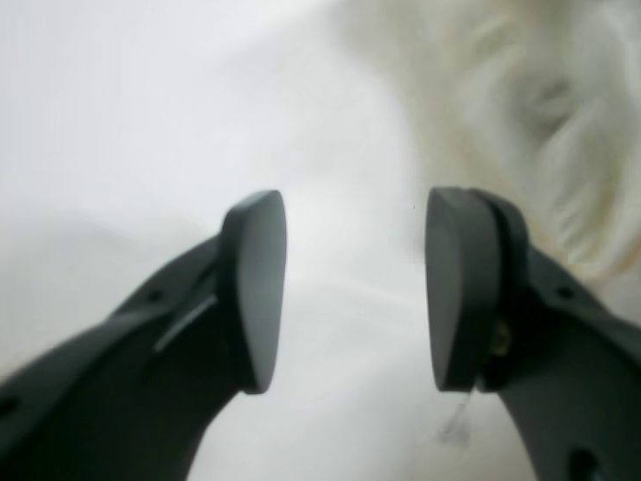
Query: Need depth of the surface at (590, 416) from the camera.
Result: 0.067m
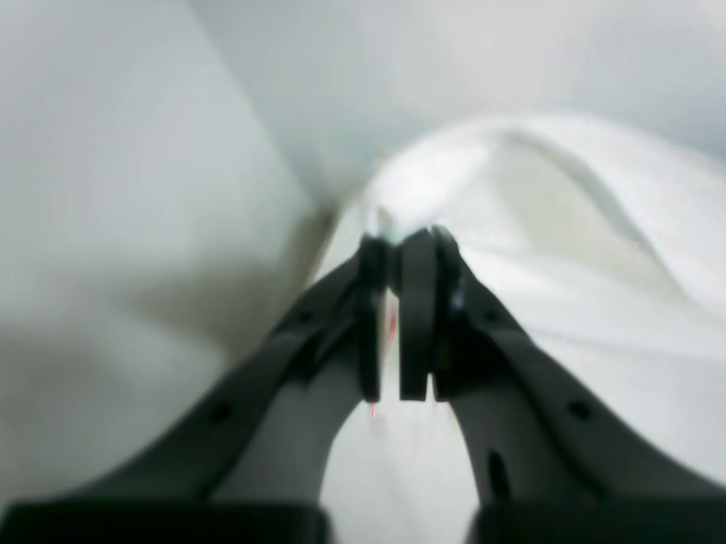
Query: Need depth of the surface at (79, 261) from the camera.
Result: 0.474m
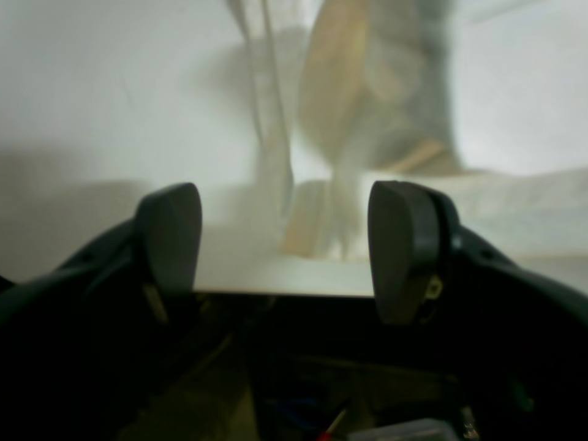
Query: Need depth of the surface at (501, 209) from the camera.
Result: 0.147m
